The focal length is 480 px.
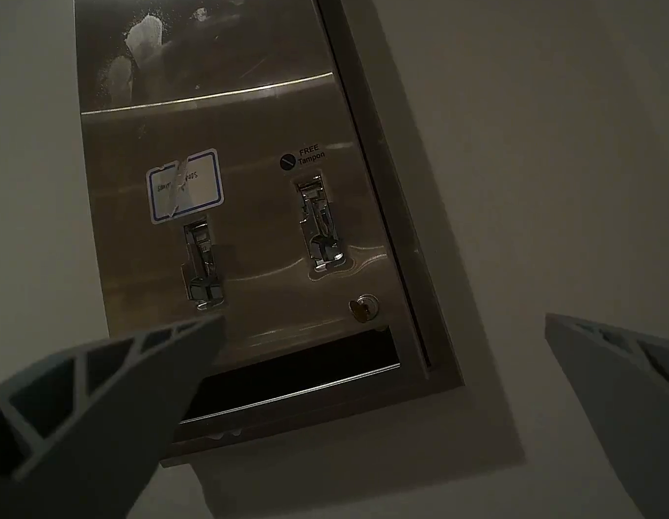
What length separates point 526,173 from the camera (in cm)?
41.8

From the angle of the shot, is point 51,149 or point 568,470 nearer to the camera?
point 568,470

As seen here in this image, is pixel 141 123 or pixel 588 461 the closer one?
pixel 588 461

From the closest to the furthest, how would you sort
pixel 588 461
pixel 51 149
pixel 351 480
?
pixel 588 461 → pixel 351 480 → pixel 51 149

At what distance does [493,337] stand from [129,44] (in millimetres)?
503

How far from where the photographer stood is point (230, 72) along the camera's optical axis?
1.562ft

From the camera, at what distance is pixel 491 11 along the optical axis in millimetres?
439

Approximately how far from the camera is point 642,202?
0.38m

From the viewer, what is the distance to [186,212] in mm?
481

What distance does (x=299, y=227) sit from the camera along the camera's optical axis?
0.44 meters

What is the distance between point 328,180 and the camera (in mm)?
436

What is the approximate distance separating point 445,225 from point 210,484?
0.35m

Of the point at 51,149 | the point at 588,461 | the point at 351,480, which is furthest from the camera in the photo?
the point at 51,149

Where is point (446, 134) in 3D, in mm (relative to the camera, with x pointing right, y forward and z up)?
(107, 445, 118)

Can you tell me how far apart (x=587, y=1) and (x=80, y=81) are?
573 mm

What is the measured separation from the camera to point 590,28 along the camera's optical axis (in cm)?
40.4

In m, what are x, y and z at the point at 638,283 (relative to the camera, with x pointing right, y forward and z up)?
(0.259, 0.379, -0.026)

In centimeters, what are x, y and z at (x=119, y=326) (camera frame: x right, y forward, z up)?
(-22.0, 50.0, -7.1)

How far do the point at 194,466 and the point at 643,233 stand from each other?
0.49 m

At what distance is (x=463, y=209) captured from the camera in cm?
43.5

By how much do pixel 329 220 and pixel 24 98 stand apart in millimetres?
524

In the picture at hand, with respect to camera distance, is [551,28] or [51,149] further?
[51,149]

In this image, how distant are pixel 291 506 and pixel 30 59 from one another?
2.243 feet
